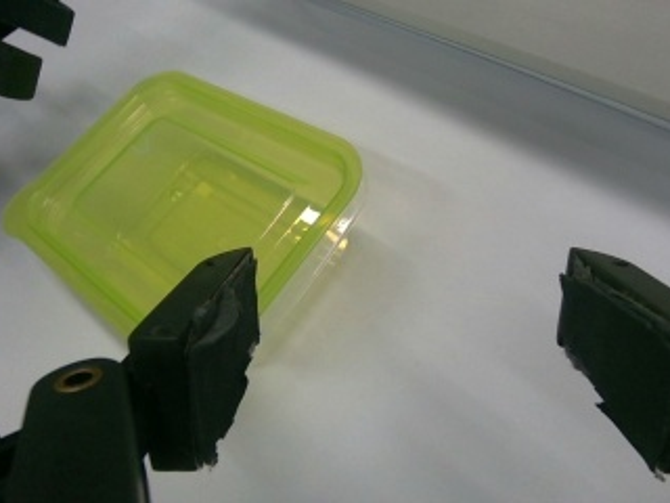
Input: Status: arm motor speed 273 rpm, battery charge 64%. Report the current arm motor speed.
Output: The arm motor speed is 273 rpm.
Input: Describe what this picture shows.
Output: A clear plastic container with a translucent yellow-green lid sits on a pale surface, with dark, worn gripper fingers in the foreground.
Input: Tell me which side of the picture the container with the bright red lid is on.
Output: The container's lid is yellow-green, not red, and it is on the left side.
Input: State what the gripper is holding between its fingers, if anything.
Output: Nothing; the fingers are open.
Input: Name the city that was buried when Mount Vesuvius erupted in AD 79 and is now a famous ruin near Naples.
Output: The city was Pompeii.
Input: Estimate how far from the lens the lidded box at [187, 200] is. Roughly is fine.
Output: 27 cm
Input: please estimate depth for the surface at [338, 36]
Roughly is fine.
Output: 30 cm
